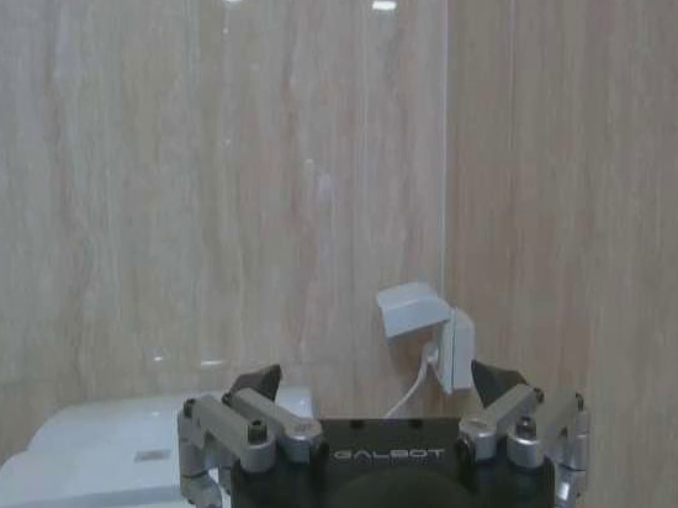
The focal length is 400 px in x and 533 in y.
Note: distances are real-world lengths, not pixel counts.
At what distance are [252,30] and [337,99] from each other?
0.177m

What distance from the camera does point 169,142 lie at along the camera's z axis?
0.741 m

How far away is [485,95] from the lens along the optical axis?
60.9cm

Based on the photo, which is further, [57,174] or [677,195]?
[57,174]

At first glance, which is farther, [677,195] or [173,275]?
[173,275]

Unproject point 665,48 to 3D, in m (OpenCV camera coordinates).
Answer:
(0.259, -0.122, 0.302)

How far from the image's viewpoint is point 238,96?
0.743m

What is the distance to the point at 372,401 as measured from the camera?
0.805 metres

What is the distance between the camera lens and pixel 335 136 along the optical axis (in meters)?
0.763

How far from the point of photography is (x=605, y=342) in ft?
1.185

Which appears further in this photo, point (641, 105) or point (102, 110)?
point (102, 110)

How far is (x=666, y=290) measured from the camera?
0.979 feet

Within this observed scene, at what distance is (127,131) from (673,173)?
30.76 inches

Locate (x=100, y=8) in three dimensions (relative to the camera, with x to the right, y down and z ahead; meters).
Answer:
(-0.412, -0.320, 0.715)

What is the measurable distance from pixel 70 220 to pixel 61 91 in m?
0.167

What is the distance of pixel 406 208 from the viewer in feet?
2.572

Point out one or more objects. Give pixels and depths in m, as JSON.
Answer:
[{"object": "wall socket", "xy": [461, 353], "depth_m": 0.654}]

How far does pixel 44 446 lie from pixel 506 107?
0.740 meters
